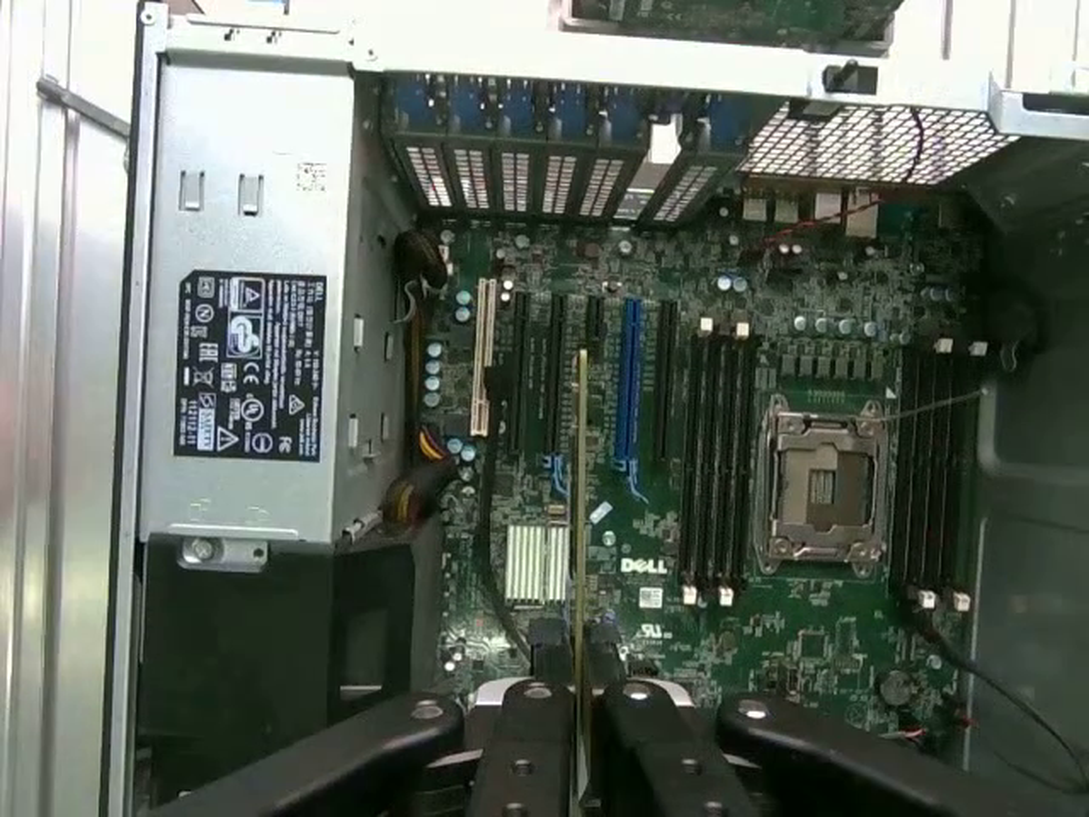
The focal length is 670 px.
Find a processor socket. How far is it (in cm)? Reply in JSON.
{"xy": [822, 467], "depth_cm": 38.4}
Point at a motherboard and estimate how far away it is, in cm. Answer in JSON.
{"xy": [785, 366], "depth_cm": 37.9}
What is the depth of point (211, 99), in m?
0.23
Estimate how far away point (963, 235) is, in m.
0.39
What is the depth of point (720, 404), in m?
0.38
